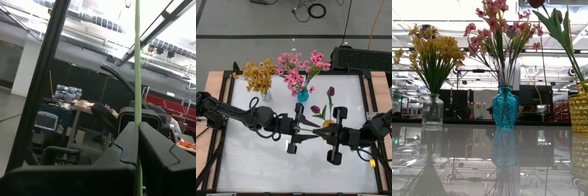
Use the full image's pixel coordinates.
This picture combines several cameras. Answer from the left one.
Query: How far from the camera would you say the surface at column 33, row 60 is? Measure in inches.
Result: I'd say 200.8 inches.
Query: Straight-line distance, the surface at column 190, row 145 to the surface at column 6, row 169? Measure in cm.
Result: It's about 332.6 centimeters.
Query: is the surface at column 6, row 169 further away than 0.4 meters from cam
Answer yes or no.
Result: Yes.
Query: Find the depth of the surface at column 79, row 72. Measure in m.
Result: Around 4.404 meters.
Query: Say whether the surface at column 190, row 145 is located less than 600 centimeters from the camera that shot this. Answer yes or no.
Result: Yes.
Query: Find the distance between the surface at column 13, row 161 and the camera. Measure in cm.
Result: It's 58.3 centimeters away.
